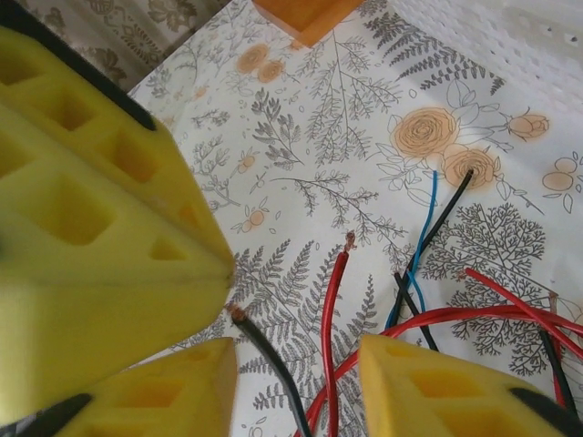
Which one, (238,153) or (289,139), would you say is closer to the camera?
(289,139)

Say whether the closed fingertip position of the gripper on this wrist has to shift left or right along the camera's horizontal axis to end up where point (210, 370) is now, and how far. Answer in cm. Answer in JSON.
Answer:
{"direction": "left", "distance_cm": 1.8}

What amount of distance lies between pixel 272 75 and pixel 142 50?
0.296 m

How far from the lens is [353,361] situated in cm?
18.1

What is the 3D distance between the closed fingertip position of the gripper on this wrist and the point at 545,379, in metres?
0.122

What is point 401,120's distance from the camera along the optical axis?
0.242 metres

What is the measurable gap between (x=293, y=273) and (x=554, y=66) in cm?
16.9

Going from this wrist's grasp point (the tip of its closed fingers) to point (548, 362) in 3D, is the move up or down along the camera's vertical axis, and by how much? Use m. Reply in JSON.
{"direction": "down", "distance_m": 0.026}

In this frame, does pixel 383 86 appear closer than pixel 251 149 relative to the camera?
Yes

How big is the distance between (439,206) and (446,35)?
0.113 m

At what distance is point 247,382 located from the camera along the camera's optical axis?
0.686 feet

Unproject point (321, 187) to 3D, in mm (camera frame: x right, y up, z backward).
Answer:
(19, 22, -249)

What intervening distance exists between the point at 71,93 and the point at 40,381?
47 mm

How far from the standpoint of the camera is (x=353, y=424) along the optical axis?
173 mm

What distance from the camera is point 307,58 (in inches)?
12.68

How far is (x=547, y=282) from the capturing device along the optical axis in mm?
162

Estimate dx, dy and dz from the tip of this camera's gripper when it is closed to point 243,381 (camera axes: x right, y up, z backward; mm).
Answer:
(-31, -61, -117)

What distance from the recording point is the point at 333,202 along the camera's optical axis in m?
0.238

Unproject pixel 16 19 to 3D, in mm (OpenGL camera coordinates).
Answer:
(-50, 36, -63)

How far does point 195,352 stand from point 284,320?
0.140 metres

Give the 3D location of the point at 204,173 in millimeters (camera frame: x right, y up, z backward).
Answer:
(-80, 40, -317)

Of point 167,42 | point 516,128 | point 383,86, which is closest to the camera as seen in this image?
point 516,128

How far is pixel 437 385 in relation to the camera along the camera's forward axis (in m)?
0.072

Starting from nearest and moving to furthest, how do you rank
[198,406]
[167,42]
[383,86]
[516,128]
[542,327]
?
[198,406] < [542,327] < [516,128] < [383,86] < [167,42]

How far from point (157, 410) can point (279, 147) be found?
24.5 centimetres

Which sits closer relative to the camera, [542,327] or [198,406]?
[198,406]

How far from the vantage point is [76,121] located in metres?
0.064
